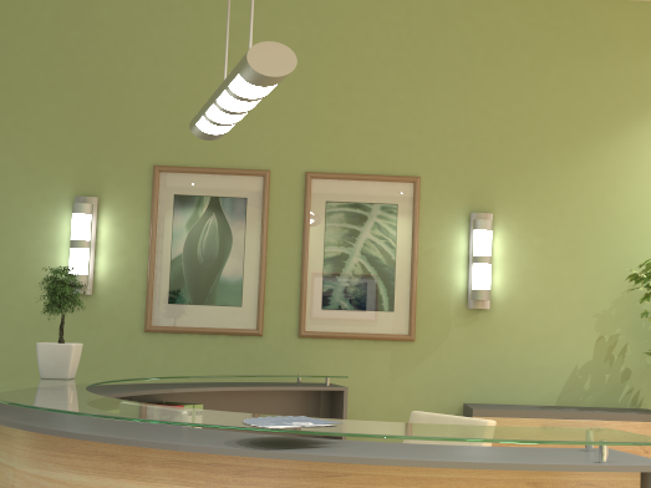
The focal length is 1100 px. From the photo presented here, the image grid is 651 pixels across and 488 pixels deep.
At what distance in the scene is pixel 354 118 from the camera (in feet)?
22.1

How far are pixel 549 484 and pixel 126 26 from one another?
4.73 m

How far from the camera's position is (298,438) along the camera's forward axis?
3269 mm

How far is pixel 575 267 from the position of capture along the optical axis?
6.65 metres

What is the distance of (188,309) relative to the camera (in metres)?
6.65

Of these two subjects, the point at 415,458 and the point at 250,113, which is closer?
the point at 415,458

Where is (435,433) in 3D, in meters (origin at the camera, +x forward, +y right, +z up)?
(2.91, 0.29, -0.50)

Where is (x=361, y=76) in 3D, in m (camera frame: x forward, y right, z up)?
(6.75, 0.22, 1.03)

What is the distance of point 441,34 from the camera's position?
677 centimetres

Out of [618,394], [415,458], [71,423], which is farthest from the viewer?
[618,394]

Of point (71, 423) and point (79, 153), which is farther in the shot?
point (79, 153)

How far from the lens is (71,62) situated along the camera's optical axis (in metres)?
6.78

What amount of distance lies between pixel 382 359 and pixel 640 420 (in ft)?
5.06

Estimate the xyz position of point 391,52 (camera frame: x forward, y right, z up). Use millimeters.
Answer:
(6758, 407, 1175)

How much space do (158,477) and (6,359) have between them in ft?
12.3

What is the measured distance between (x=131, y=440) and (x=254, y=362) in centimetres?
351

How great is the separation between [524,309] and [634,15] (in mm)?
1965

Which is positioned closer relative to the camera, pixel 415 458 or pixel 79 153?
pixel 415 458

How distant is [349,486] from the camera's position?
2.93m

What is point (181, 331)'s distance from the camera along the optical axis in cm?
662

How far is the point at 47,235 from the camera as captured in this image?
22.0ft

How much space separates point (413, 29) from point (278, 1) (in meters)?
0.85

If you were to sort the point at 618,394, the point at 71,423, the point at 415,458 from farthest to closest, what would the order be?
the point at 618,394 > the point at 71,423 > the point at 415,458
